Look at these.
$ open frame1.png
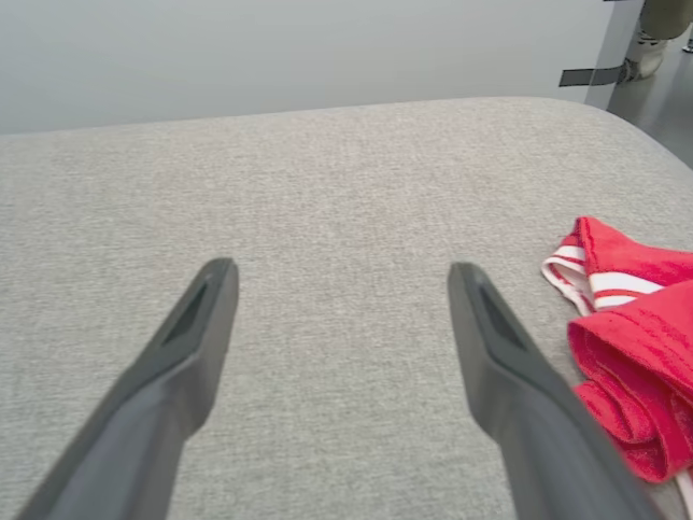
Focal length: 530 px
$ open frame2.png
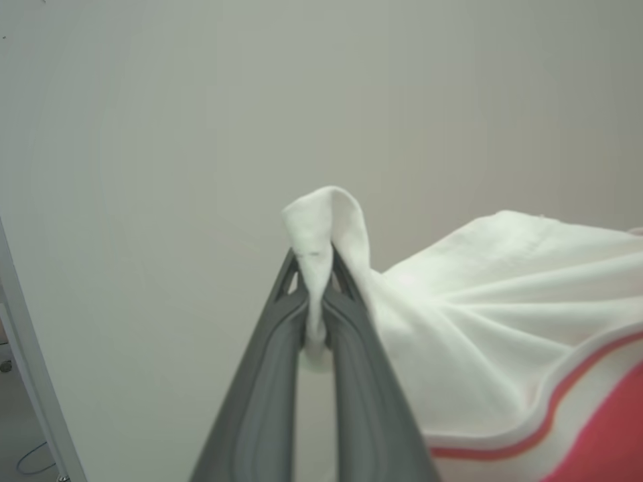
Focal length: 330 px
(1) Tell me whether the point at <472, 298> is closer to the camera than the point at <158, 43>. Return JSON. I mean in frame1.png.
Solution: {"estimate": true}
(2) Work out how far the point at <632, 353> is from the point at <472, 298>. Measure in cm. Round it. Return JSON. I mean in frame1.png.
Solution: {"estimate_cm": 12}
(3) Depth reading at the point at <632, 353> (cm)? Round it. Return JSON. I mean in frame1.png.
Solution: {"estimate_cm": 18}
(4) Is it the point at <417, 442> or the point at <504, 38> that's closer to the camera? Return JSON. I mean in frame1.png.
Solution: {"estimate": "point at <417, 442>"}
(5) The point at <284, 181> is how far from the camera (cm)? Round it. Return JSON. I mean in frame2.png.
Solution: {"estimate_cm": 33}
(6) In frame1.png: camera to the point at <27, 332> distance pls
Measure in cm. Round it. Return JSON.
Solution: {"estimate_cm": 22}
